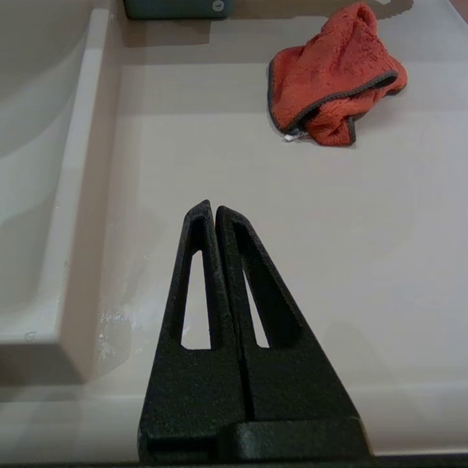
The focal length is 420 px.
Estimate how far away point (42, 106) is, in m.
0.392
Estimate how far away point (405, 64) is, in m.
0.399
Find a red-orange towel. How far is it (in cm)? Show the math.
Position in the image: (337, 73)
Edges: (275, 125), (385, 49)
Size in the image = sqrt((385 - 275)**2 + (125 - 49)**2) = 134 px
True size ~ 11.0 cm
Depth = focal length * true size / size in the image = 420 * 11.0 / 134 = 34.5 cm
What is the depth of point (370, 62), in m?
0.335
